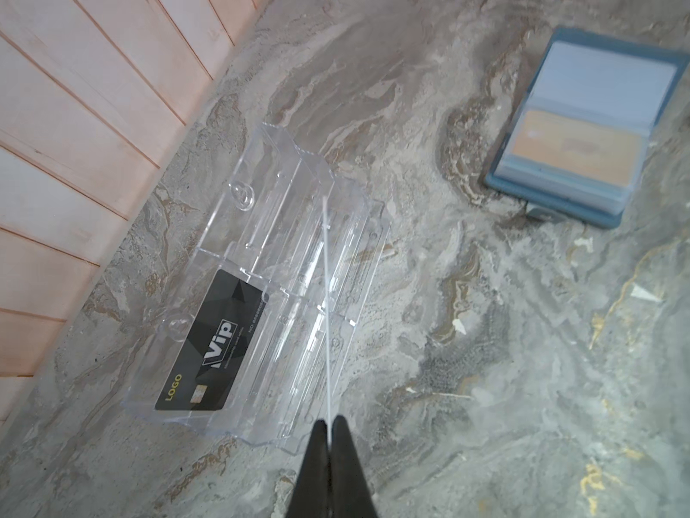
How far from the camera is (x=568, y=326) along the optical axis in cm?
22.9

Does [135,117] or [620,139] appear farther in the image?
[135,117]

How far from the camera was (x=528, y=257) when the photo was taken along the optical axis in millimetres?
250

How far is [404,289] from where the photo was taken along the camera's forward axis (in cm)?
25.8

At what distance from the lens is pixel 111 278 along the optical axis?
1.040 ft

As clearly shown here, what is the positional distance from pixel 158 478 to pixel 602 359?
0.367m

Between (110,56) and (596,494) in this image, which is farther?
(110,56)

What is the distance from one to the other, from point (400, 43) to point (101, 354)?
465 millimetres

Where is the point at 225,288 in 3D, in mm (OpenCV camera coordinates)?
(-82, 19, 194)

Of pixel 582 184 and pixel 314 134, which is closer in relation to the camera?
pixel 582 184

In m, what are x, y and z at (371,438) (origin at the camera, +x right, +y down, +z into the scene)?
(0.020, 0.131, 0.225)

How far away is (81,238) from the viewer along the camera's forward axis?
1.077 ft

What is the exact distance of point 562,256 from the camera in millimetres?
246

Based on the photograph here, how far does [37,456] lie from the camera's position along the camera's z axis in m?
0.265

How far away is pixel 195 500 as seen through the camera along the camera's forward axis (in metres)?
0.230

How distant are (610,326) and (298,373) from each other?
0.243 meters

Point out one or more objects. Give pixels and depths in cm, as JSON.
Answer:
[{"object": "black card", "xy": [215, 345], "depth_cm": 19.6}]

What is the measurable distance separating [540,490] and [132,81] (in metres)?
0.530
